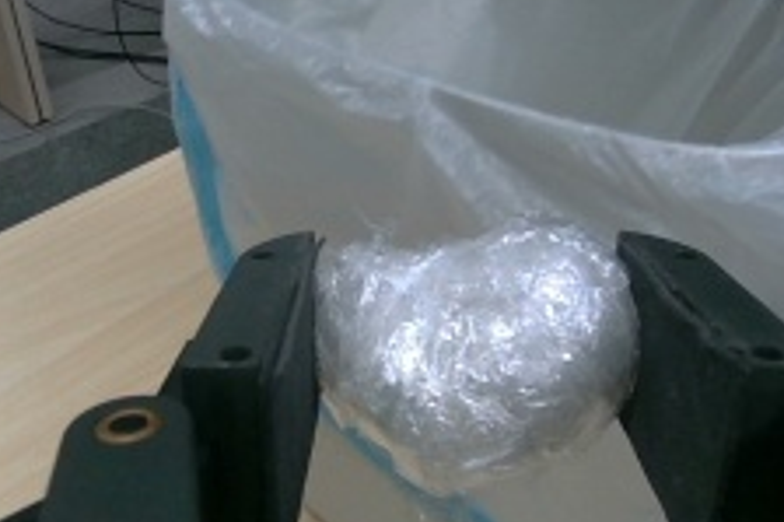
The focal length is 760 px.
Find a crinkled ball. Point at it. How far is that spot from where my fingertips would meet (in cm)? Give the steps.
Where the fingertips would meet: pixel (471, 289), depth ≈ 11.4 cm
Crinkled ball: pixel (470, 334), depth ≈ 8.7 cm
Ahead = object depth - fingertip depth = 8.7 - 11.4 = -2.7 cm
Right of the fingertips ≈ -0.2 cm
Down from the fingertips ≈ 0.4 cm
Straight-line distance = sqrt(ahead^2 + right^2 + down^2) = sqrt((-2.7)^2 + (-0.2)^2 + 0.4^2) = 2.7 cm
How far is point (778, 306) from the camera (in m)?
0.17
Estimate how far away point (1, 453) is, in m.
0.36
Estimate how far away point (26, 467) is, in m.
0.36
